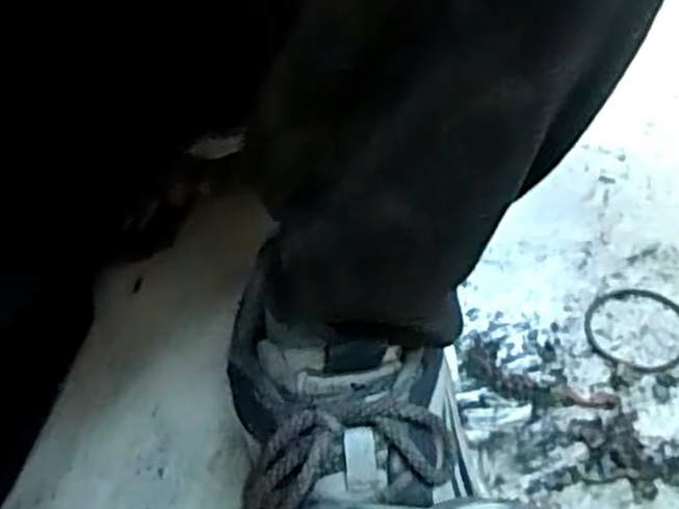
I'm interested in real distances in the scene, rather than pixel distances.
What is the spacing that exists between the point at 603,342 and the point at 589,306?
25 mm

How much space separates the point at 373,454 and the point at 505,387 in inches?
5.37

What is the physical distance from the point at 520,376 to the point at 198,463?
17.2cm

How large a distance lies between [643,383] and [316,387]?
0.20 m

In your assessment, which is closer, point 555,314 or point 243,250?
point 555,314

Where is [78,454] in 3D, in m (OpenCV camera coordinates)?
(-0.133, 0.102, 0.418)

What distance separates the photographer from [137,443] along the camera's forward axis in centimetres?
41.9

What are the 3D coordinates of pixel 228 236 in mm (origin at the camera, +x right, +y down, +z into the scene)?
(-73, -12, 534)

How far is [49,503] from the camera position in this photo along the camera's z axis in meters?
0.40

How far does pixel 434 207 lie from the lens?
21.1 cm

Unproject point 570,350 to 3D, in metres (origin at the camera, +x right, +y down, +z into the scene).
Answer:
(0.125, 0.052, 0.436)

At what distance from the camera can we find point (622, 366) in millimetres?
424

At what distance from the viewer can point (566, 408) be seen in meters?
0.41

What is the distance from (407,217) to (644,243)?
12.44 inches

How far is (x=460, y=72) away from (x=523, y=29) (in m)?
0.02

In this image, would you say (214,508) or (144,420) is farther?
(144,420)

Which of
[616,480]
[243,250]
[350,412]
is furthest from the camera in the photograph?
[243,250]

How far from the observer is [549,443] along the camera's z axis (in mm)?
400

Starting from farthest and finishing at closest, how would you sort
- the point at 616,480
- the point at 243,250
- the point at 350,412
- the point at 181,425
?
1. the point at 243,250
2. the point at 181,425
3. the point at 616,480
4. the point at 350,412

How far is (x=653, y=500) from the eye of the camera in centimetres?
37.4

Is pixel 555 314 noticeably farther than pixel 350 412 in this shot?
Yes

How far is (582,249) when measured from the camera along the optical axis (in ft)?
1.59

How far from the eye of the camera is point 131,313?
48.2 centimetres
